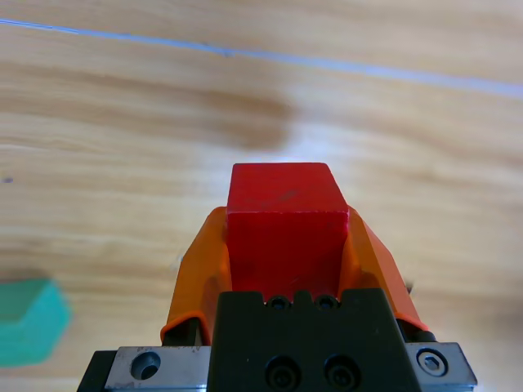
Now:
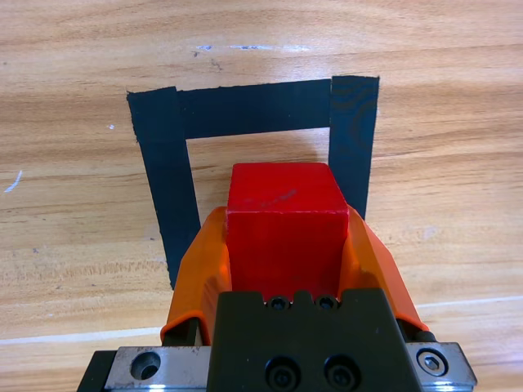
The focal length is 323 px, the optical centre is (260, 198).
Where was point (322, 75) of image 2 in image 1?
hidden
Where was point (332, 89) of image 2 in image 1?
hidden
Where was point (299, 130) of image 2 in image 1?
hidden
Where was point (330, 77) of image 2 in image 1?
hidden
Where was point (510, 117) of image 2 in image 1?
[470, 305]
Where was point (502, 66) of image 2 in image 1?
[470, 286]
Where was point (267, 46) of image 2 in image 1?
hidden
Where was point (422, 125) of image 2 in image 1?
[428, 304]
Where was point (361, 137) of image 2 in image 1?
hidden
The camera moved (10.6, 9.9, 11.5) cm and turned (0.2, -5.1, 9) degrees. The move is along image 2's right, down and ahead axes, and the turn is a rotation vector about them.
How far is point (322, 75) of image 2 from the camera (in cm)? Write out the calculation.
Same point in image 1: hidden, so can't triangulate
Depth ≈ 12.9 cm
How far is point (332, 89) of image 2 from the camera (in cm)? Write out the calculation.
Same point in image 1: hidden, so can't triangulate
Depth ≈ 13.2 cm
